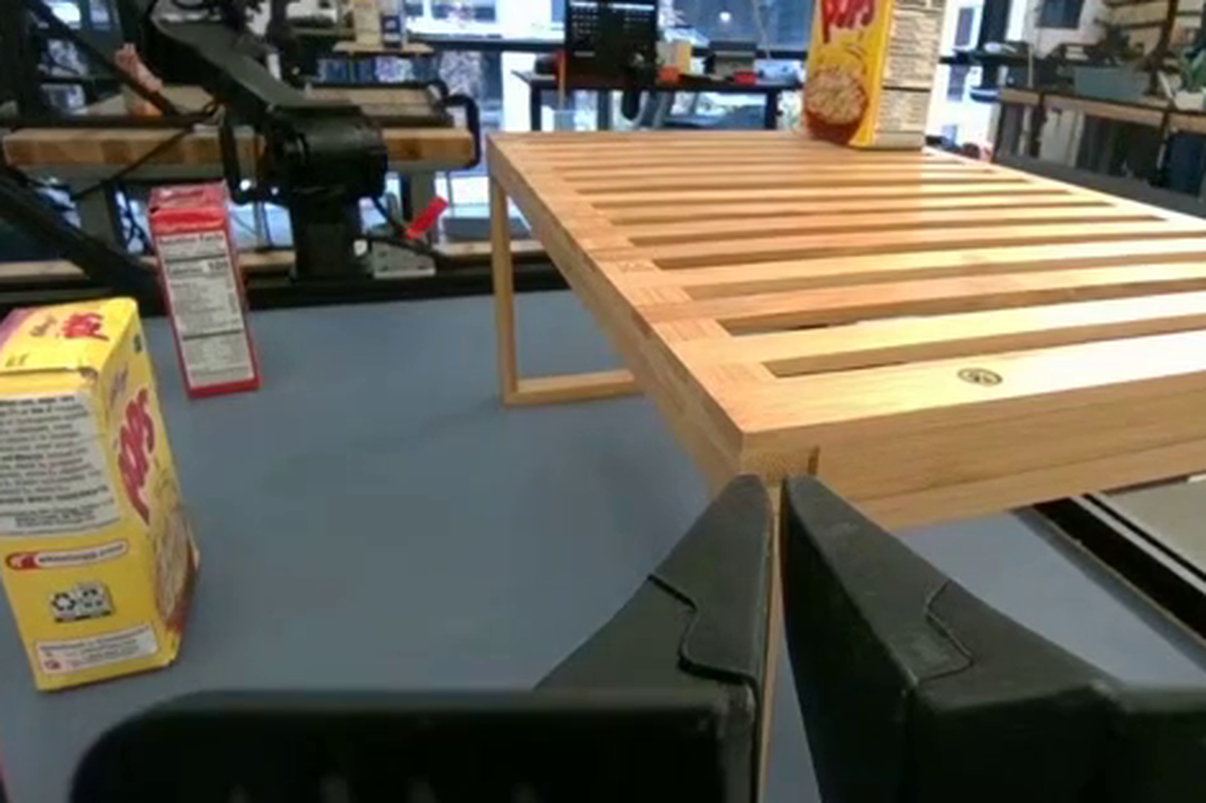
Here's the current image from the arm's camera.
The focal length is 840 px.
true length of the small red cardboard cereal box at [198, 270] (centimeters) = 13.3
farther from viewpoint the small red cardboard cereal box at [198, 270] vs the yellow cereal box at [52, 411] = small red cardboard cereal box
